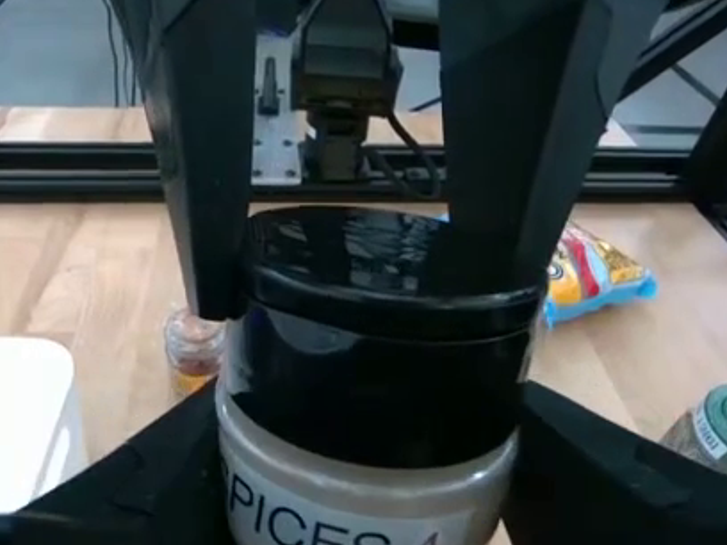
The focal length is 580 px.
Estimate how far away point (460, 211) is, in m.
0.10
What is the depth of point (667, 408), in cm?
38.3
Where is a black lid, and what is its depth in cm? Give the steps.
Location: (373, 271)
Edge pixels: (245, 248), (540, 302)
Apparent size = sqrt((540 - 245)^2 + (302 - 248)^2) = 300 px
Actual size: about 3.8 cm
Distance from the camera = focal length * actual size / apparent size = 580 * 3.8 / 300 = 7.3 cm
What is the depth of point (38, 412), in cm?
26.9
